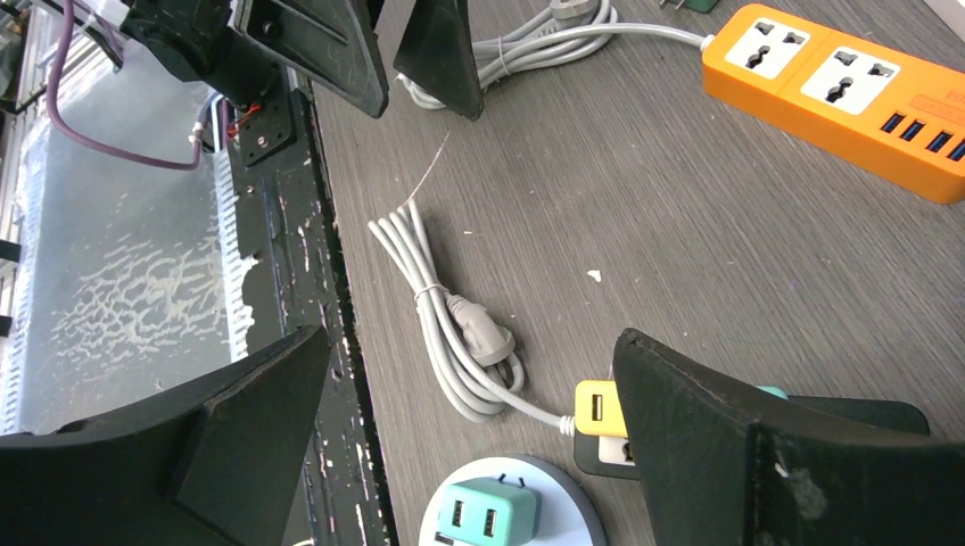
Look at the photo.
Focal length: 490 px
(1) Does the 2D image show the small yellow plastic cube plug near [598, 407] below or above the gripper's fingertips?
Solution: Below.
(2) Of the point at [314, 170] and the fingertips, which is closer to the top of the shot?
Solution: The point at [314, 170].
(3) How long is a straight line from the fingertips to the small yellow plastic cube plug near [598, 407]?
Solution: 11.2 centimetres.
